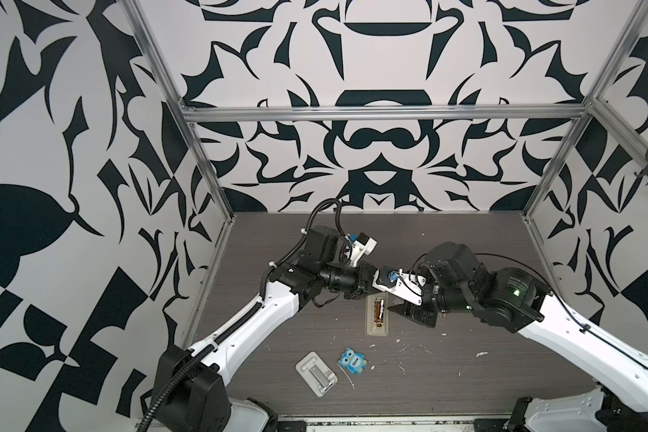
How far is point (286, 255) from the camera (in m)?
0.62
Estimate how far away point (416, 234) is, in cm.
117.2
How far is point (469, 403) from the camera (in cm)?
80.7
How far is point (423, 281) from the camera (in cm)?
58.1
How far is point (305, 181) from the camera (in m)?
1.17
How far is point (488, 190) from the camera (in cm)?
120.7
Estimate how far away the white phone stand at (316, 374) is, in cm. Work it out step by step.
Real size ≈ 11.5 cm
Edge pixels: (301, 359), (332, 390)
Size in the image = sqrt((332 - 301)^2 + (390 - 359)^2) = 44 px
Focal length ≈ 320 px
Depth = focal length * real size / size in the image = 320 * 11.5 / 44 = 83.6 cm
